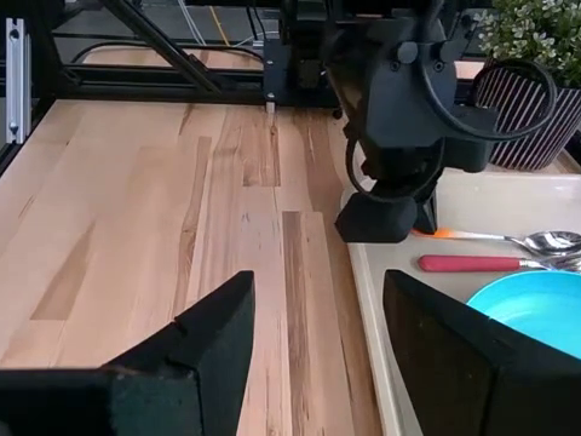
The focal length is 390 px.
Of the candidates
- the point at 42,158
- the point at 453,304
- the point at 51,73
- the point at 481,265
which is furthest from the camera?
the point at 51,73

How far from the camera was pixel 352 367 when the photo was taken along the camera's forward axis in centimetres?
30.6

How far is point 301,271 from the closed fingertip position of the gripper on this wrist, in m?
0.261

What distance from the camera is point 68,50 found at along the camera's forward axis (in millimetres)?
559

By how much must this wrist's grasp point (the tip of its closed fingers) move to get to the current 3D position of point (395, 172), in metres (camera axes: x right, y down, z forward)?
(0.070, -0.053, 0.189)

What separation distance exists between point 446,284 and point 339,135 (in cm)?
25.0

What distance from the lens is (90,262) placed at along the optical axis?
357 millimetres

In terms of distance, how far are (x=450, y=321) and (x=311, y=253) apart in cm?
31.1

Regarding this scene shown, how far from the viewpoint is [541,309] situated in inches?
13.49

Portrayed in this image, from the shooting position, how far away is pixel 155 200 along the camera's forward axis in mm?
420

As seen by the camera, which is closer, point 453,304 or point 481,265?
point 453,304

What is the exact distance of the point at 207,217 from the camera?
40.8 centimetres

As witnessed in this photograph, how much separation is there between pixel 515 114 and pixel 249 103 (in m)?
0.342

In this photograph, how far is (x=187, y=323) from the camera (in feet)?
0.238

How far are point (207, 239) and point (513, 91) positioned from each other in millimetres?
380

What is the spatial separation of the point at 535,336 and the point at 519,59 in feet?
0.940

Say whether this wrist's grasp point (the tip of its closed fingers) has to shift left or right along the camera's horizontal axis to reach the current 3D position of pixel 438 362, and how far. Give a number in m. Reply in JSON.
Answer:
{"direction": "right", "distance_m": 0.019}

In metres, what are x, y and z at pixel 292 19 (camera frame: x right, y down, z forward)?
(0.002, -0.249, 0.492)

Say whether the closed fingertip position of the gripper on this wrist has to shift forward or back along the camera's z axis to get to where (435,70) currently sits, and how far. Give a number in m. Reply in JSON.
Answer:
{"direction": "forward", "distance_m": 0.121}

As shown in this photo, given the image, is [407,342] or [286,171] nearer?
[407,342]

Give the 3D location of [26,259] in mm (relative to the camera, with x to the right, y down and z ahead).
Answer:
(-242, 38, 354)

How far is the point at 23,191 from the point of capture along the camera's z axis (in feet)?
1.356

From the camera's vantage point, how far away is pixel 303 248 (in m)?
0.387

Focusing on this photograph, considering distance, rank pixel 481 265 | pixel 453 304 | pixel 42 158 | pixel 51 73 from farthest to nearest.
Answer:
pixel 51 73 > pixel 42 158 > pixel 481 265 > pixel 453 304

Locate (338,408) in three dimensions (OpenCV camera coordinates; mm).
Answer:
(35, 138, 284)

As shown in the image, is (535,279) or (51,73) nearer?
(535,279)

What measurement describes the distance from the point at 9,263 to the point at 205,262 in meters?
0.175
